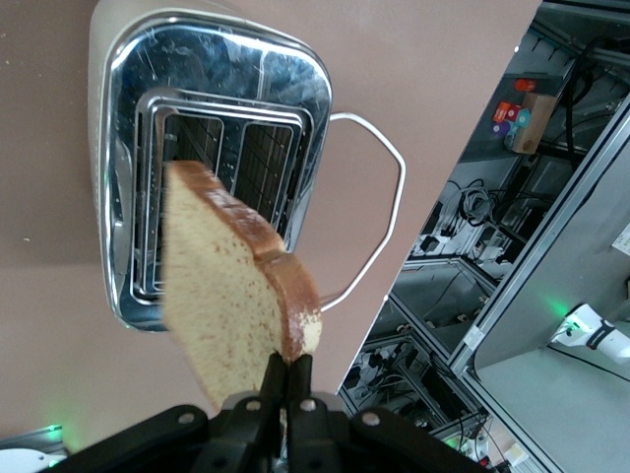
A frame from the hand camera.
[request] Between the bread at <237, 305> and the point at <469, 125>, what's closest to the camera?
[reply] bread at <237, 305>
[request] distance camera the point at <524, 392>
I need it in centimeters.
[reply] 150.0
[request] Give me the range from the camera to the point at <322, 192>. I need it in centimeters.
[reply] 56.7
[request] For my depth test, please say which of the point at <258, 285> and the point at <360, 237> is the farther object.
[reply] point at <360, 237>
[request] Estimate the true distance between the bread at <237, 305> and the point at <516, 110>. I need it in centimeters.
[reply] 188.1
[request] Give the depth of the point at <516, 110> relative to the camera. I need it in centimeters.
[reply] 169.6
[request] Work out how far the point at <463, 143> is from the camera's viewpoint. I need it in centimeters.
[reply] 65.4
